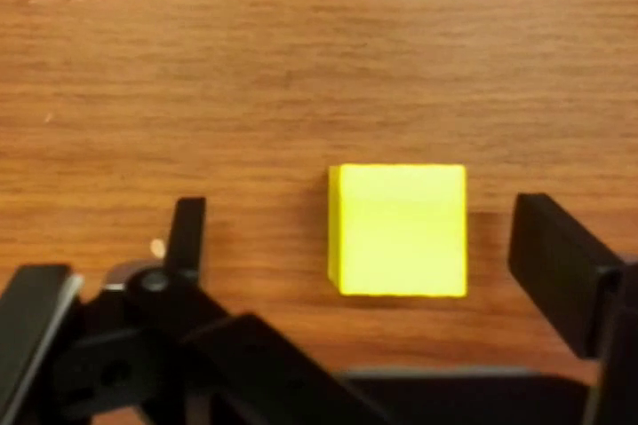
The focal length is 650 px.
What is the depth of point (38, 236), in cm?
19.3
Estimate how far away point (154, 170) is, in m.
0.193
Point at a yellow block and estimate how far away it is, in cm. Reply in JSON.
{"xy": [395, 203], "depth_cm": 16.7}
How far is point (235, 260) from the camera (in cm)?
19.0
